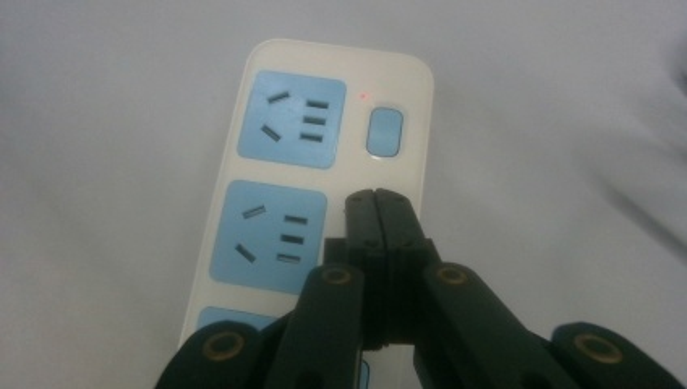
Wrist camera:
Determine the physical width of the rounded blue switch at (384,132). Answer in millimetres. To fit around the rounded blue switch at (384,132), the fingers should spread 12 mm.
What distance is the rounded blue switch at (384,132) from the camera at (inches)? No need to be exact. Seen from the camera, the rounded blue switch at (384,132) lies at a depth of 5 in.
